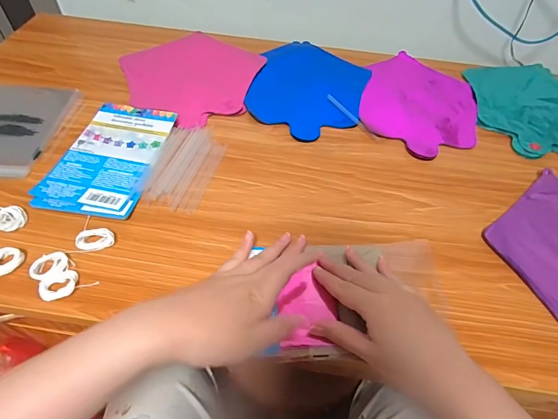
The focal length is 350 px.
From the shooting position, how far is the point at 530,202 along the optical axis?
1.454ft

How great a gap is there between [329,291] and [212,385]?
1.159ft

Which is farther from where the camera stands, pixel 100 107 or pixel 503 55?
pixel 503 55

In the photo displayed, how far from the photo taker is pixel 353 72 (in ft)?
1.98

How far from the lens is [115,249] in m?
0.38

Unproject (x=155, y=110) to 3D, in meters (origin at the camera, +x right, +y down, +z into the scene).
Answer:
(-0.182, -0.146, 0.512)

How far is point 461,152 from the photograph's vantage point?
0.50m

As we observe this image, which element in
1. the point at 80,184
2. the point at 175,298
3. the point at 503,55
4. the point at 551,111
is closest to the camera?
the point at 175,298

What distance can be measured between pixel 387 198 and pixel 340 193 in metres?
0.06

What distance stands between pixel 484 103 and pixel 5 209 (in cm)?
69.4

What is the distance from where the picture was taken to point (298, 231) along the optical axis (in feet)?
1.32

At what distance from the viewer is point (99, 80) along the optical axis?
571 mm

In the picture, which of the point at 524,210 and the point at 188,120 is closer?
the point at 524,210

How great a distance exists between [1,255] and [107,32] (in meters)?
0.48

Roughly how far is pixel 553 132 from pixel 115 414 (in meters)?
0.74

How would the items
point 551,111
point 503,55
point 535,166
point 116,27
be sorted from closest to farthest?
point 535,166, point 551,111, point 116,27, point 503,55

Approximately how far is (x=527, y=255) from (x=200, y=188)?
1.272 ft

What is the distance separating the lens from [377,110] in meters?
0.54

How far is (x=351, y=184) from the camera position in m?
0.45

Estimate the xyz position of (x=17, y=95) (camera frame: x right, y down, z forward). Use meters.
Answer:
(-0.401, -0.174, 0.533)

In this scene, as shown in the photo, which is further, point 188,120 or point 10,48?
point 10,48

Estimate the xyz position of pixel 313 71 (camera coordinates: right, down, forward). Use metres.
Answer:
(0.060, -0.236, 0.594)

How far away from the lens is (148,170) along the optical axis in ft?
1.44
